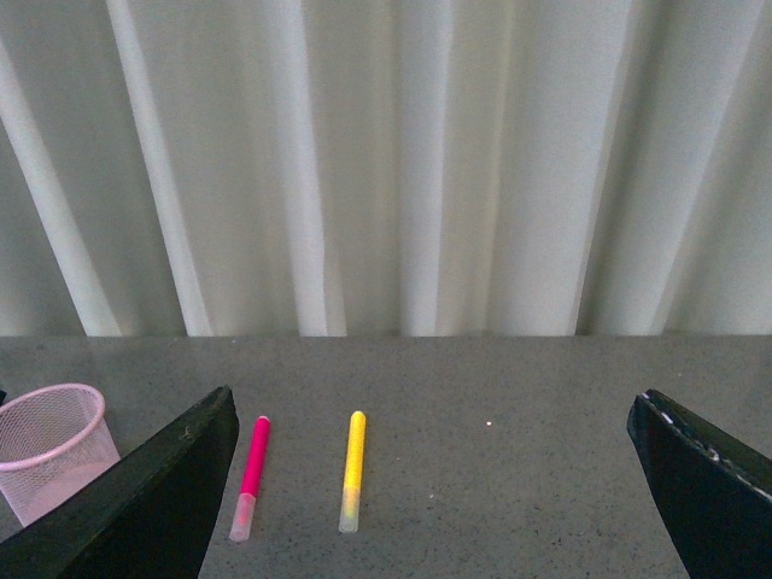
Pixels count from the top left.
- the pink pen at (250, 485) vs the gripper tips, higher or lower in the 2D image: lower
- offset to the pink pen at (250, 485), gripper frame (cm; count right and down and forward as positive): [-12.9, 28.6, 20.4]
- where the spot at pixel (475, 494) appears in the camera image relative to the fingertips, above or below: below
